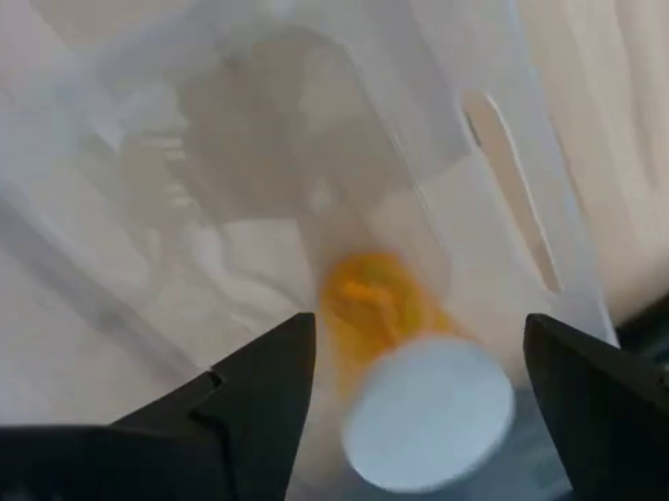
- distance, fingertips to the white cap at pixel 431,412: 2.1 cm
